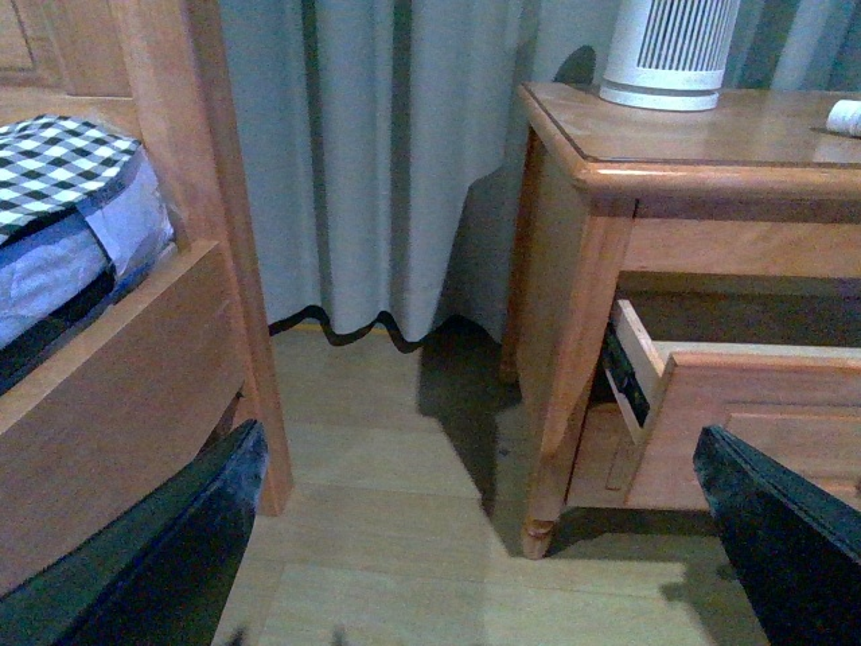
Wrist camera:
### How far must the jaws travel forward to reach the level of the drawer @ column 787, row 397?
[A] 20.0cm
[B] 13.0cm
A

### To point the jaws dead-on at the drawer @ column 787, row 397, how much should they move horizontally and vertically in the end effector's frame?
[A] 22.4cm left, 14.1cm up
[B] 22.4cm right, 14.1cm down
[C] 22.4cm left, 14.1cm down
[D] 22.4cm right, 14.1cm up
B

